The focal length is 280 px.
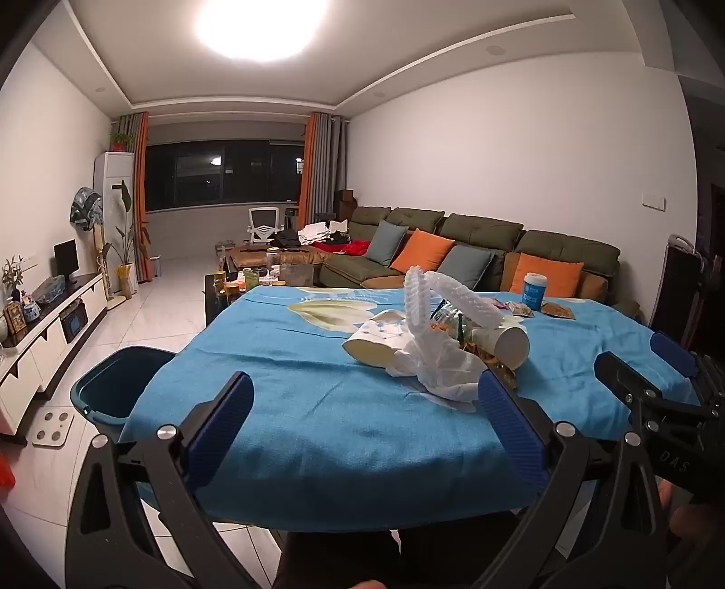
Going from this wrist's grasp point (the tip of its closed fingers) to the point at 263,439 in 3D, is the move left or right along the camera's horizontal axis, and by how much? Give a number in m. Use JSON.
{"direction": "left", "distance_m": 0.079}

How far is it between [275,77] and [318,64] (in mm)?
534

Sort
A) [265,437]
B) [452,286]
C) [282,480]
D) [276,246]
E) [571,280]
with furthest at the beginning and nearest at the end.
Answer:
[276,246] > [571,280] > [452,286] > [265,437] > [282,480]

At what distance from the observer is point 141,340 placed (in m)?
1.541

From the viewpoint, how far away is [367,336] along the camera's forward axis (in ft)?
1.022

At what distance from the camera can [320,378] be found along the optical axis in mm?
274

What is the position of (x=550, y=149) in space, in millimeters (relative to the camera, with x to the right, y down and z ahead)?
(1289, -1002, 1415)

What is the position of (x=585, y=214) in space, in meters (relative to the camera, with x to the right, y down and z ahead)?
(1.388, -0.498, 1.287)

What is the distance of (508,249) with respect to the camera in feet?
5.322

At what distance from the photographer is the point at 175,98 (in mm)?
2097

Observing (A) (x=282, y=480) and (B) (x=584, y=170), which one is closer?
(A) (x=282, y=480)

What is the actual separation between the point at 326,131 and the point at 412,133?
1.481 meters

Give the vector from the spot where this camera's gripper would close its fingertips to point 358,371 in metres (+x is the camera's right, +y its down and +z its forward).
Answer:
(-0.007, 0.049, 0.162)

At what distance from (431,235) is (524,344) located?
6.098 ft

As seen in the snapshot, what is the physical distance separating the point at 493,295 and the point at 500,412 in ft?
1.873

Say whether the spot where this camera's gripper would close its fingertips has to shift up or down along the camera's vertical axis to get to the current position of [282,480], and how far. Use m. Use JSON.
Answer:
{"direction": "down", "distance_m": 0.094}

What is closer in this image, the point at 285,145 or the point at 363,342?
the point at 363,342

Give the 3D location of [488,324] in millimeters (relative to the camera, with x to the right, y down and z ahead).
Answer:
(141, 34, 293)

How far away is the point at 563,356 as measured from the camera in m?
0.325

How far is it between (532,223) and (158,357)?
6.803 feet

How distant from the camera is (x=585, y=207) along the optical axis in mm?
1276

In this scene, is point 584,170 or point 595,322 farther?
point 584,170

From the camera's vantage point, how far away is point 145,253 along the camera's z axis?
2.661 metres

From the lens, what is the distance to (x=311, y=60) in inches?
75.77

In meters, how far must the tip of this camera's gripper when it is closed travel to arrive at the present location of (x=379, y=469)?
0.099

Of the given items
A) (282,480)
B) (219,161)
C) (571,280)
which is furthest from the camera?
(219,161)

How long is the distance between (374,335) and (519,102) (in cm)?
228.4
